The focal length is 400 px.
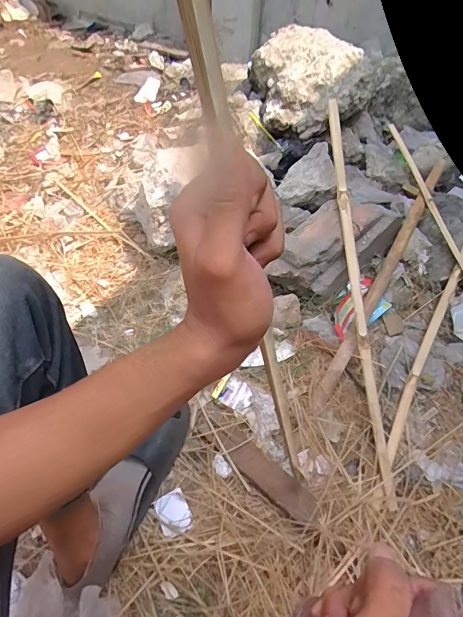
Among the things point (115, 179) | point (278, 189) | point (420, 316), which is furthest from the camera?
point (115, 179)

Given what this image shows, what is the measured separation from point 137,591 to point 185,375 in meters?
0.560

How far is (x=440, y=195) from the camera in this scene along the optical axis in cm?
108.8

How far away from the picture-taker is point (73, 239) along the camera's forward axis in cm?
103.7

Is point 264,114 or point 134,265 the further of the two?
point 264,114

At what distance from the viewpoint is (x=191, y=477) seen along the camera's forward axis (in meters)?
0.732

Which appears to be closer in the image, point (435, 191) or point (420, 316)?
point (420, 316)

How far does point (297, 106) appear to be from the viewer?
109.4 centimetres

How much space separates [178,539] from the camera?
0.660 m

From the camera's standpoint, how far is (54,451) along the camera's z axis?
0.804 feet

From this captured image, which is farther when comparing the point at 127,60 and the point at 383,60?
the point at 127,60

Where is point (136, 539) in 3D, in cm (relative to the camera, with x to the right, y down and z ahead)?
(-15.9, 38.8, 66.6)

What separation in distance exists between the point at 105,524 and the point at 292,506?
0.309m

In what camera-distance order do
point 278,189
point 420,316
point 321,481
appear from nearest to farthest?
point 321,481, point 420,316, point 278,189

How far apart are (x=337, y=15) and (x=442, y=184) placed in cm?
68.6

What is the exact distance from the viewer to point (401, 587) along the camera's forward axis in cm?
20.7

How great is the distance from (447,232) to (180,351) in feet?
3.249

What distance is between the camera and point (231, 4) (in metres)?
1.375

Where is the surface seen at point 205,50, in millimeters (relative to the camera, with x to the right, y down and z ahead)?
(-11, -109, 167)

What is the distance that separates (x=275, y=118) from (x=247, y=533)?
1.027 metres

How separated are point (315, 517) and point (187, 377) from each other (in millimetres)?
528

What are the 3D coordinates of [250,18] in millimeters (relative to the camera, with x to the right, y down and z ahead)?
(69, -1031, 1411)

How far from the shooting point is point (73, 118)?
1.322m
